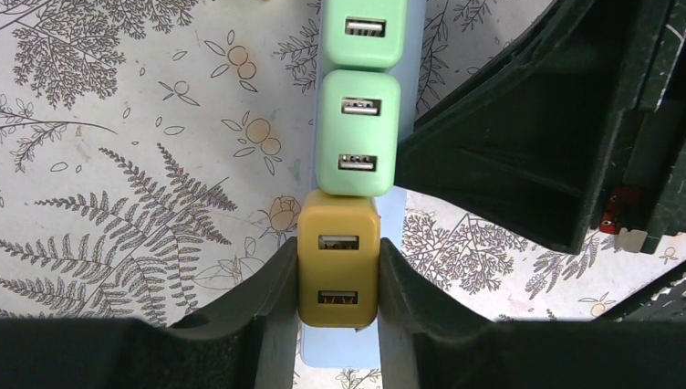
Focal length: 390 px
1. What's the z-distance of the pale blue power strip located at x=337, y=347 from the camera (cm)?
Close to 18.8 cm.
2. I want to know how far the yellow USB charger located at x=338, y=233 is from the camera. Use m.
Its depth is about 0.119 m.
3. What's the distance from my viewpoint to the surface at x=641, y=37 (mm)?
About 85 mm from the camera.
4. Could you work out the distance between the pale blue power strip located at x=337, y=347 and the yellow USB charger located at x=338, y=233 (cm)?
Just about 9.3 cm.
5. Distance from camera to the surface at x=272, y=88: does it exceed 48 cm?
no
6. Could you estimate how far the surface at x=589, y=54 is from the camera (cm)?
Somewhere near 9.7 cm.
